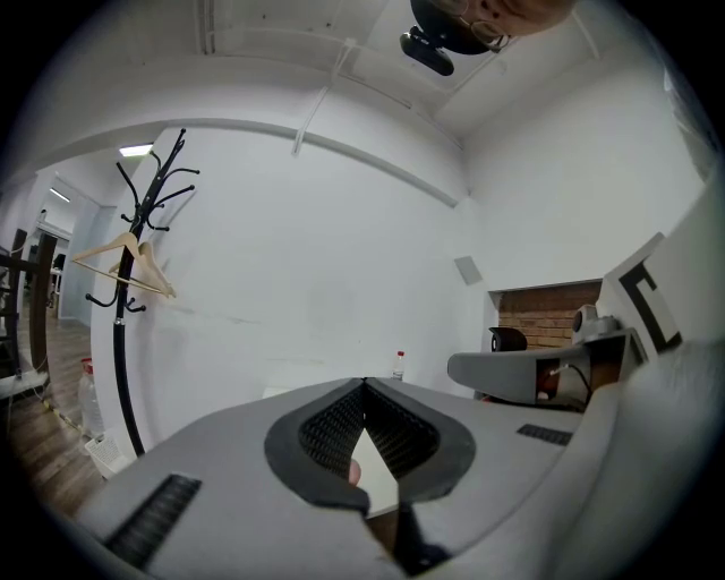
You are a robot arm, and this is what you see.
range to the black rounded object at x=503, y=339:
30.3 inches
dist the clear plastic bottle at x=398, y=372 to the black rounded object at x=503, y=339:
24.2 inches
